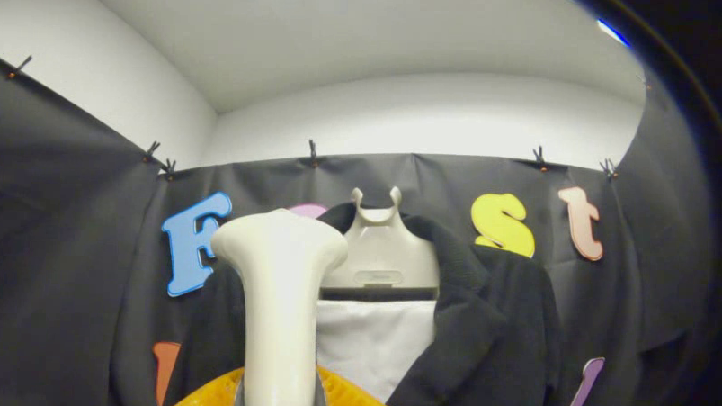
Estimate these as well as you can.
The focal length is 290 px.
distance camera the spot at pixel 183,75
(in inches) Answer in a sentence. It's 62.8 in away.
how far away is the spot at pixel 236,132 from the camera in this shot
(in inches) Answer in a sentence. The spot at pixel 236,132 sits about 66.0 in away.
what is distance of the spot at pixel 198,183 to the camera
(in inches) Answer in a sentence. The spot at pixel 198,183 sits about 36.3 in away.
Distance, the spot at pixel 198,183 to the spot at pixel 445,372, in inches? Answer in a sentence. That's roughly 39.9 in.
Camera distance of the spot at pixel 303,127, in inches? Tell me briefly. Estimated at 57.9 in.
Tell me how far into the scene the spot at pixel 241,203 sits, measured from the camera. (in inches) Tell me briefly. 33.9 in.
